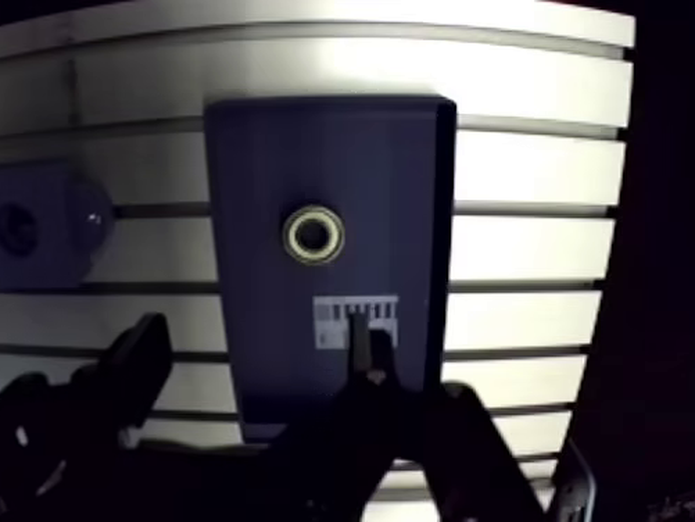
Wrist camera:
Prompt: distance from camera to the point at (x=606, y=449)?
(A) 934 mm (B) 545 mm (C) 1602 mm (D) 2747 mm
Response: C

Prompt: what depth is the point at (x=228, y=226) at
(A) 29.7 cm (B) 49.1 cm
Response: A

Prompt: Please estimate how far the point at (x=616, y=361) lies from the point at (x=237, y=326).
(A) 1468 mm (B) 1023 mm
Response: A

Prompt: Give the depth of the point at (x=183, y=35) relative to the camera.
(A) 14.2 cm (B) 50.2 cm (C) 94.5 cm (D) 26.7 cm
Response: D

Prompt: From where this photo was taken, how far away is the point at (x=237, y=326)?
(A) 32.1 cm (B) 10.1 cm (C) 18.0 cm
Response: A

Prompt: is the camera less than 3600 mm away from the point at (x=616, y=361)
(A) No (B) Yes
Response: B

